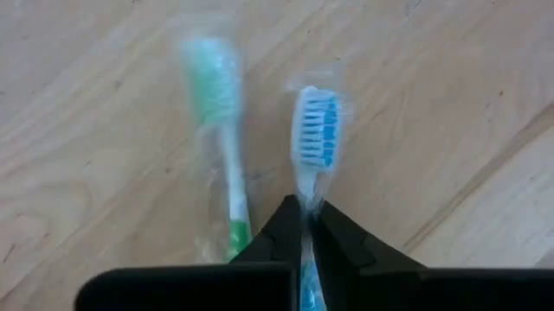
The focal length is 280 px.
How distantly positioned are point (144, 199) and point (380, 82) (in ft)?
0.30

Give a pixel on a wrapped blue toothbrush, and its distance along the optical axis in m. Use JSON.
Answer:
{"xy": [316, 137], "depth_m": 0.089}

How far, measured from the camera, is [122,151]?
0.307 ft

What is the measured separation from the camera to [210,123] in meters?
0.09

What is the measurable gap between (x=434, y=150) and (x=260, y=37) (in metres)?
0.07

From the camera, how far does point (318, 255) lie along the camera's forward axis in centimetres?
9.1

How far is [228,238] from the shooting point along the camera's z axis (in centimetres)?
9.6

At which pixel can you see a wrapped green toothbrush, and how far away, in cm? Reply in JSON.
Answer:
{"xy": [222, 130], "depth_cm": 9.2}

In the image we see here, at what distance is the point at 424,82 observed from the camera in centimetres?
9.9

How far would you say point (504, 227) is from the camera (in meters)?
0.10

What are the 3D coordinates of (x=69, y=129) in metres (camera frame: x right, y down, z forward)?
(-0.069, -0.010, 0.092)

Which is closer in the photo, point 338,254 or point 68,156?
point 338,254

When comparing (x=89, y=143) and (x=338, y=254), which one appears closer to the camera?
(x=338, y=254)

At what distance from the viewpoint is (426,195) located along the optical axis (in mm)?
101

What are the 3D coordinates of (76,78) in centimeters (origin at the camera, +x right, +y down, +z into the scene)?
(-6.7, -2.6, 9.1)

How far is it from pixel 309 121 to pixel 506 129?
75 millimetres

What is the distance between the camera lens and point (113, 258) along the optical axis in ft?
0.31

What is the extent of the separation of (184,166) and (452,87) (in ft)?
0.32
